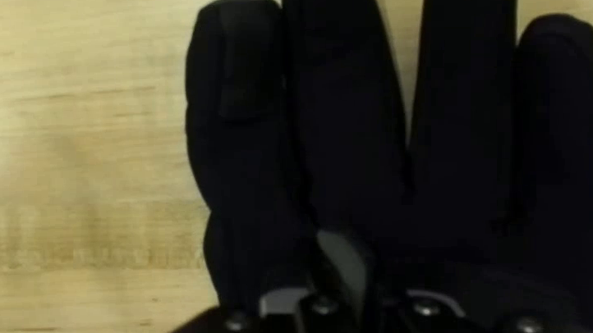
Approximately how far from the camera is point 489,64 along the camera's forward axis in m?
0.165

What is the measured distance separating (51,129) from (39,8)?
0.042 meters

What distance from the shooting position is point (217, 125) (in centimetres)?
17.9

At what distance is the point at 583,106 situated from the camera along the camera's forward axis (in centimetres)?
16.5

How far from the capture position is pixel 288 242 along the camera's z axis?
0.177 m

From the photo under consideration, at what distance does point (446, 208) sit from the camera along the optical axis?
0.173 meters

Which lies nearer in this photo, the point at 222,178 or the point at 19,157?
the point at 222,178

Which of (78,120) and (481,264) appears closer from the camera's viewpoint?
(481,264)

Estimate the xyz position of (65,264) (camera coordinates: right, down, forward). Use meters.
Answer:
(-0.090, 0.038, 0.226)

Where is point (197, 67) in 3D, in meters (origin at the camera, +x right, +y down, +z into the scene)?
(-0.029, -0.029, 0.177)

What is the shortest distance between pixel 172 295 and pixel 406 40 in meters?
0.123

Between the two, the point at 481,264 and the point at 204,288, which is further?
the point at 204,288

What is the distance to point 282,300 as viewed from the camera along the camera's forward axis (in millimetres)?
156

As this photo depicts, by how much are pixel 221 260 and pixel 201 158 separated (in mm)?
34

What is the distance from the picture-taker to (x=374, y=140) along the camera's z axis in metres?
0.174

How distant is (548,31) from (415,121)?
0.040m

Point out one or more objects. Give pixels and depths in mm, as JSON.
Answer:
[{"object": "fabric glove", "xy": [464, 136], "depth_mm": 169}]

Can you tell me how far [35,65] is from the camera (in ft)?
0.687
